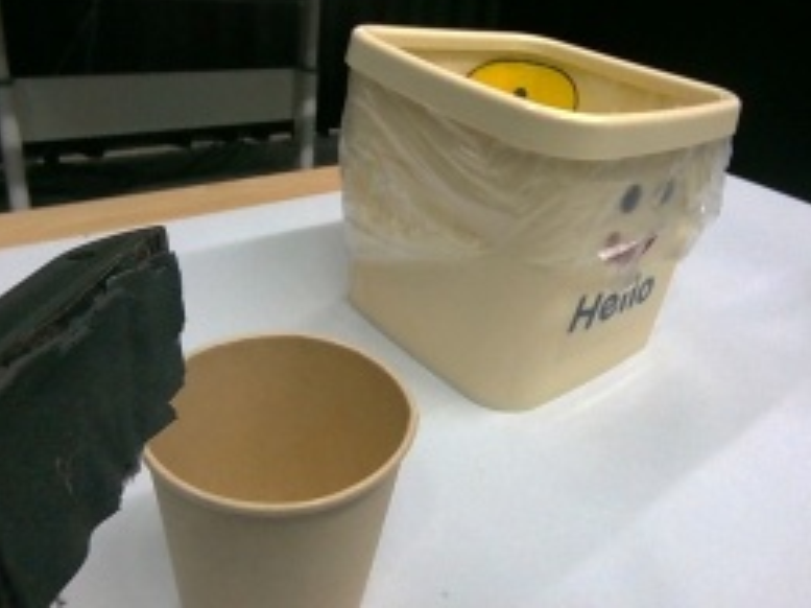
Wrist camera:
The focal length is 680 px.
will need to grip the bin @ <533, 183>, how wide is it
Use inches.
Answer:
Best guess: 7.2 in.
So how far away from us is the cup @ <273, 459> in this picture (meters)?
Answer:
Roughly 0.231 m.
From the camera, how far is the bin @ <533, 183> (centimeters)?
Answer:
Close to 27.0 cm.
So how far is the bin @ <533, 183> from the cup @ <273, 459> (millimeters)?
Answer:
Estimated: 140 mm.
